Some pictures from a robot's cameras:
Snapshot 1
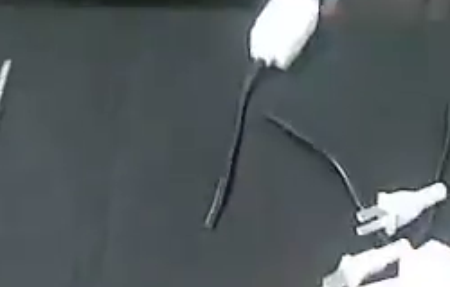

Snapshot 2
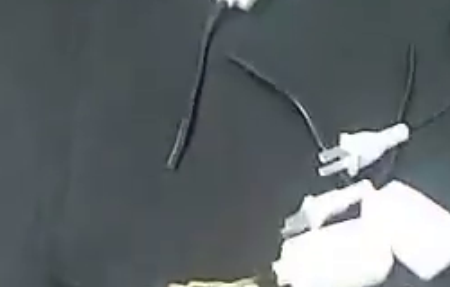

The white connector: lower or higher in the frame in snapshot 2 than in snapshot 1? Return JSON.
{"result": "higher"}
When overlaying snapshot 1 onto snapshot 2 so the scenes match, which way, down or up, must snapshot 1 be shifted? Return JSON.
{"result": "up"}
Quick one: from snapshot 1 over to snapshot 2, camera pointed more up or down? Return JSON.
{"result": "down"}
